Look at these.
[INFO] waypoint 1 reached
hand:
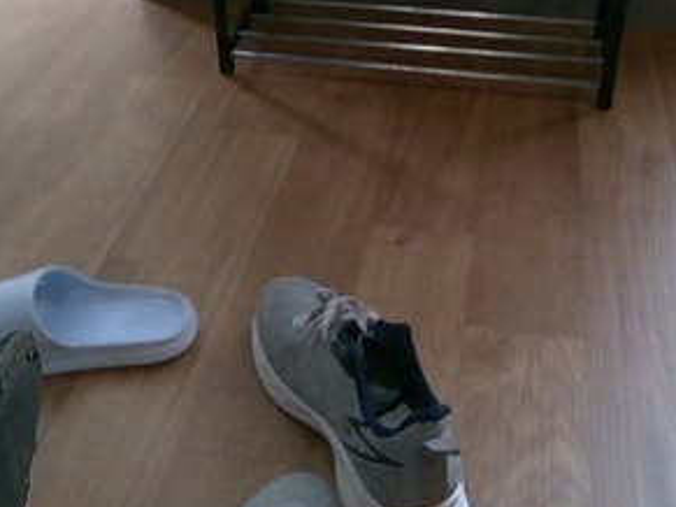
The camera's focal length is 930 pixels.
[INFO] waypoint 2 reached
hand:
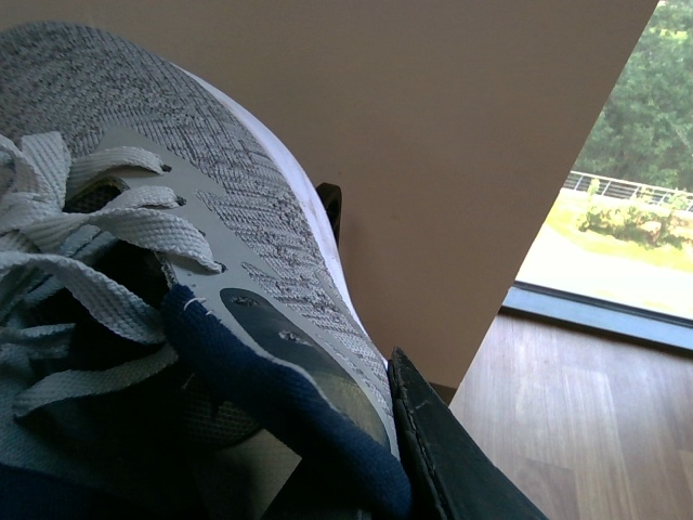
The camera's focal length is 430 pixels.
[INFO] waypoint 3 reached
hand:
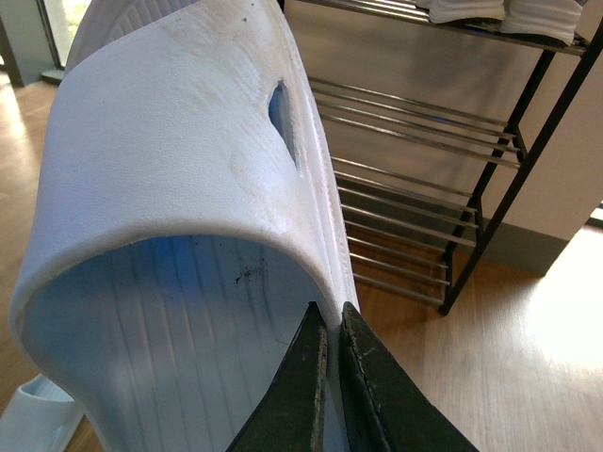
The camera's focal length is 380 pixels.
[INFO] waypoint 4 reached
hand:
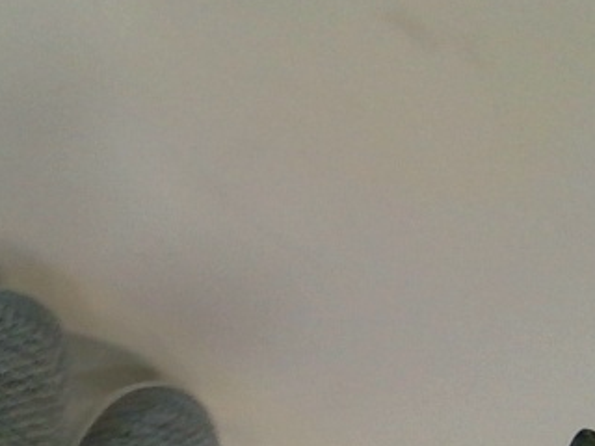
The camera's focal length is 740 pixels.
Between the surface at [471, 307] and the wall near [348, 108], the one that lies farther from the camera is the surface at [471, 307].
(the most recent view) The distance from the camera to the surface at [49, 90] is 0.215 meters.
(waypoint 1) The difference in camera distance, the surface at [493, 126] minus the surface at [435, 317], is 0.255 meters.
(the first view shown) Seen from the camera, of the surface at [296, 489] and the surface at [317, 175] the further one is the surface at [317, 175].
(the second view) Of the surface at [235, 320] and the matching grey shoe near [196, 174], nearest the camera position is the surface at [235, 320].
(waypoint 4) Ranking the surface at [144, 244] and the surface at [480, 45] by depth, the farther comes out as the surface at [144, 244].
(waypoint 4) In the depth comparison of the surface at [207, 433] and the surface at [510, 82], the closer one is the surface at [510, 82].
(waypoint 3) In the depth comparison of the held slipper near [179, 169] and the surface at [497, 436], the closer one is the held slipper near [179, 169].
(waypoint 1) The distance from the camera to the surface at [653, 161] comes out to 1.046 meters.
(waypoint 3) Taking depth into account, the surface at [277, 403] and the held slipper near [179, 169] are 0.047 meters apart.
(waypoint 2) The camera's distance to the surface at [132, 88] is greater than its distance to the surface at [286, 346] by 0.060 meters.
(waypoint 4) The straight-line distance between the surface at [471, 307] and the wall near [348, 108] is 0.091 meters.
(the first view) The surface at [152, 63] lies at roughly 1.234 meters from the camera.
